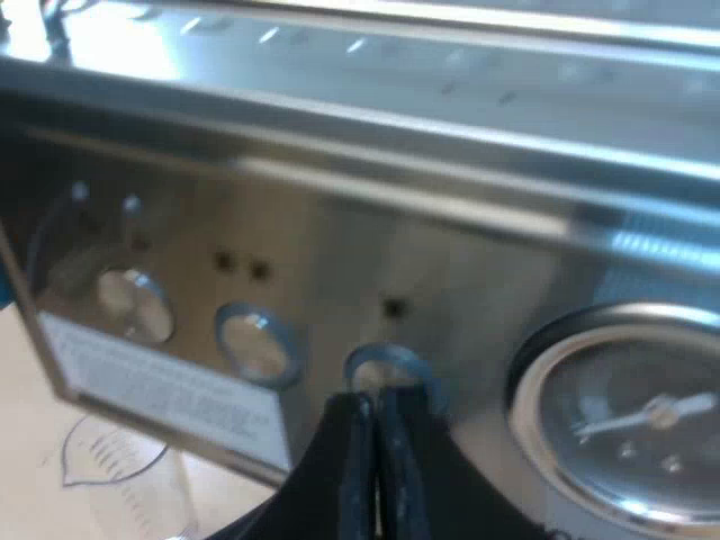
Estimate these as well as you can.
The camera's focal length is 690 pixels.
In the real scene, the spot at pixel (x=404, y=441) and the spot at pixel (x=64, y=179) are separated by 3.4 in, point to point.
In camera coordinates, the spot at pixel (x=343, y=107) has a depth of 4.0 in.
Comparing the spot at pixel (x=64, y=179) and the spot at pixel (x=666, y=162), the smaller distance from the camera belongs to the spot at pixel (x=666, y=162).
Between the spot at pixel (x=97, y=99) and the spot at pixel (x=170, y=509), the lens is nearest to the spot at pixel (x=97, y=99).
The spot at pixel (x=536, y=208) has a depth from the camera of 3.7 in.
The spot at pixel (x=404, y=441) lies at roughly 3.7 in from the camera.
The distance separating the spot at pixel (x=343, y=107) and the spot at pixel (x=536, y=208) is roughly 1.3 in.
